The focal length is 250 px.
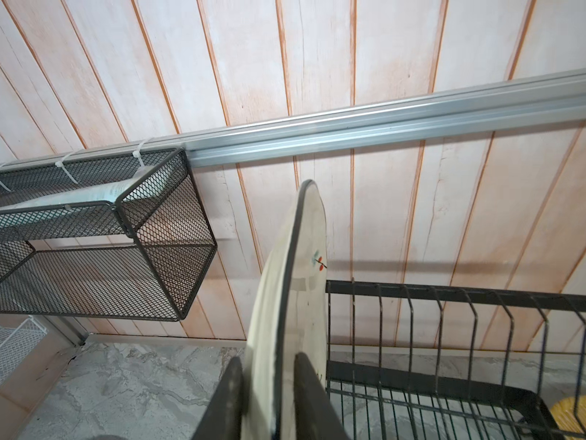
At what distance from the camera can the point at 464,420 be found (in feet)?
1.153

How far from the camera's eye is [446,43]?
24.5 cm

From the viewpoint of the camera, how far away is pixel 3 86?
271 millimetres

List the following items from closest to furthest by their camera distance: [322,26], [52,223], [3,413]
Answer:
[52,223] < [322,26] < [3,413]

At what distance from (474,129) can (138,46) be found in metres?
0.338

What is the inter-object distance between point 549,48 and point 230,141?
294 millimetres

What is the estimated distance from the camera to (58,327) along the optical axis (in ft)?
1.633

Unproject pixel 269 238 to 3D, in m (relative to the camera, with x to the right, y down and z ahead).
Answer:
(-0.039, 0.027, 0.373)

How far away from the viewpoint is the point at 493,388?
13.26 inches

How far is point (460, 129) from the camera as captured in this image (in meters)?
0.239

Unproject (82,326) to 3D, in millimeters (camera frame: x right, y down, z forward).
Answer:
(-512, 241, 539)

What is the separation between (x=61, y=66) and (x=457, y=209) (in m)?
0.499

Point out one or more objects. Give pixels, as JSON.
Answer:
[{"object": "cream plate", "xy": [305, 305]}, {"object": "rack", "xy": [457, 297]}]

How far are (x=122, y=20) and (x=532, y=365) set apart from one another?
2.279 ft

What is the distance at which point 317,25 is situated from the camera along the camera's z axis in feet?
0.790

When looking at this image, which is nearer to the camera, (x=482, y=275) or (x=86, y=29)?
(x=86, y=29)

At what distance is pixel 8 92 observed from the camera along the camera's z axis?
0.275 meters

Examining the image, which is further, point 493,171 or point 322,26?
point 493,171
